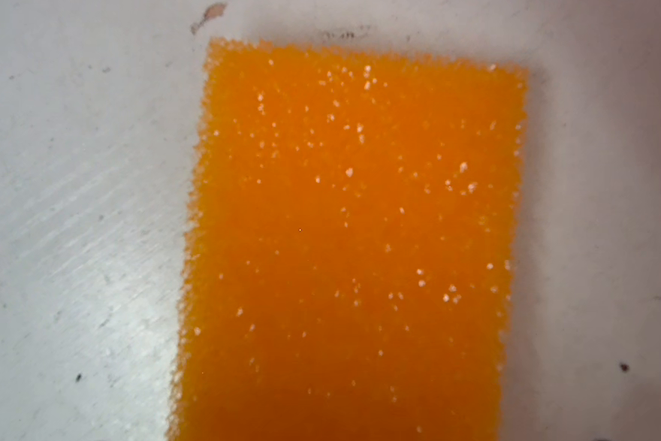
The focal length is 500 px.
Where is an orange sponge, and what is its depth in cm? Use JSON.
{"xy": [357, 173], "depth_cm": 12.4}
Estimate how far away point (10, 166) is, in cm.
13.2
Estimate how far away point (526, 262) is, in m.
0.122
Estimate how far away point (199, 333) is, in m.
0.125
